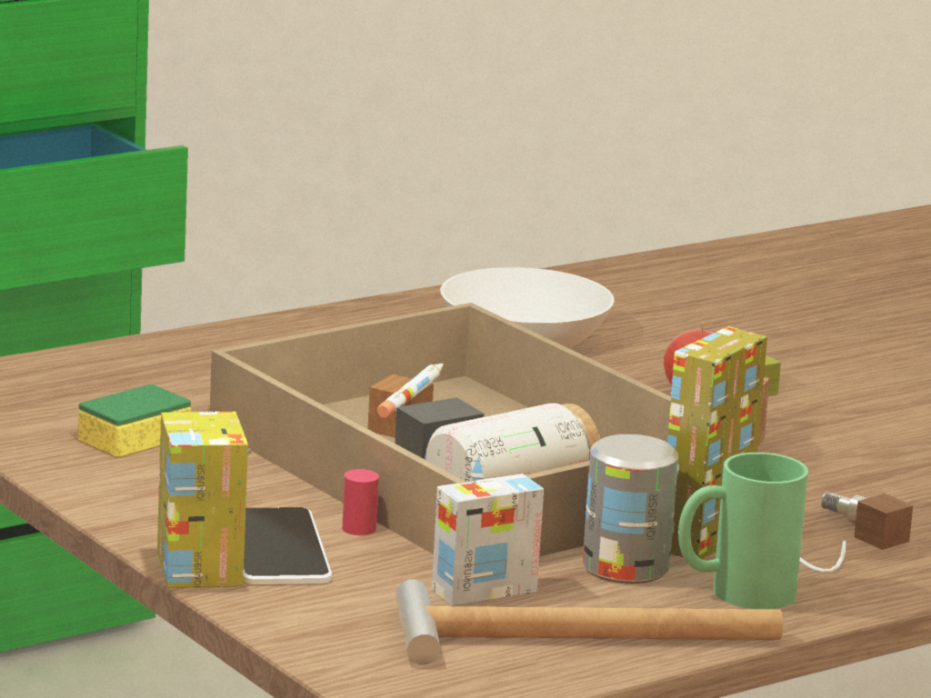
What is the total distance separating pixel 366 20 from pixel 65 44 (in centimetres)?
334.9

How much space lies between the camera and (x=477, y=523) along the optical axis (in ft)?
9.413

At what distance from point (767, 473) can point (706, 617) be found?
16.8 cm

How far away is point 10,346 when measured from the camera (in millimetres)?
4277

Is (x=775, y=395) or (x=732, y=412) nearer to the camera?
(x=732, y=412)

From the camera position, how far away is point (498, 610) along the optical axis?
2.818 metres

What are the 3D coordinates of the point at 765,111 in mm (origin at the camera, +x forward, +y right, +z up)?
(6985, 600, 475)

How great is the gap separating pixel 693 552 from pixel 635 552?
0.051 m

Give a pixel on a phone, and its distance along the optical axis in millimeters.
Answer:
(283, 548), 2959 millimeters

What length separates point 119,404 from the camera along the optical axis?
318.3cm

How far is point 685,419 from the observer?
2973 millimetres

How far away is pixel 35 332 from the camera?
4291 mm

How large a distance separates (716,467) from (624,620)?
0.722ft

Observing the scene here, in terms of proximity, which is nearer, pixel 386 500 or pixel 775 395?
pixel 386 500

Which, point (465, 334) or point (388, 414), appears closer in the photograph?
point (388, 414)

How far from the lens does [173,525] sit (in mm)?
2868

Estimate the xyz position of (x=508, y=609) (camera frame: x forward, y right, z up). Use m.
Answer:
(2.820, 0.035, -0.210)

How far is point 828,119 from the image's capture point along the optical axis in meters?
6.952

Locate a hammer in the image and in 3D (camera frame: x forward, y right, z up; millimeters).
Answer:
[570,623], at (2819, 85, -221)
